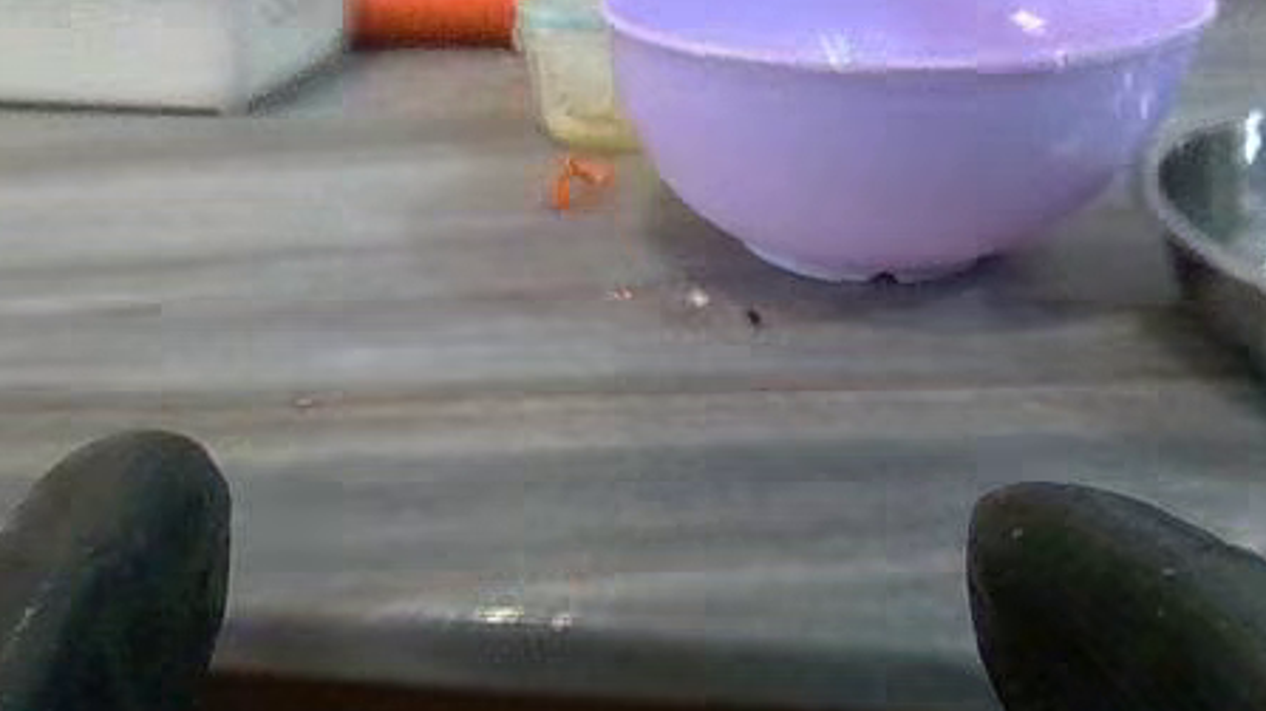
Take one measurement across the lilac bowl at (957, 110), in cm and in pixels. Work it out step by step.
Actual size: about 11.5 cm
Endpoints: (624, 110), (1168, 110)
Size in the image = 1168 - 624 = 544 px
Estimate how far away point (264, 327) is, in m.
0.285
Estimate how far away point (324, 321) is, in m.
0.286
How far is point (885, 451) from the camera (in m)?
0.222
